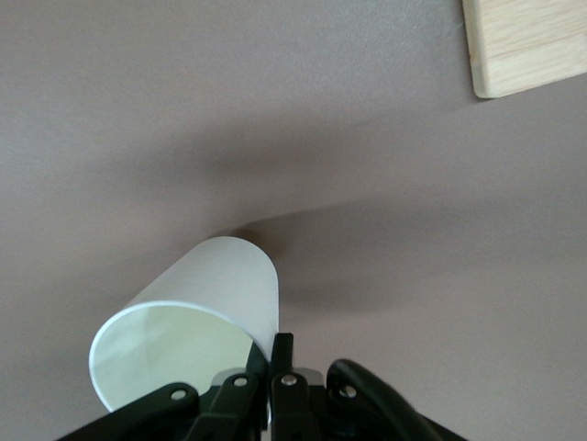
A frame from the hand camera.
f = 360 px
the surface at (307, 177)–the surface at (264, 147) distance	29 mm
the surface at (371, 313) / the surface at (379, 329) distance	13 mm
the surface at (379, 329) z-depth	234 mm
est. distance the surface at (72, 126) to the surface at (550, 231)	281 mm
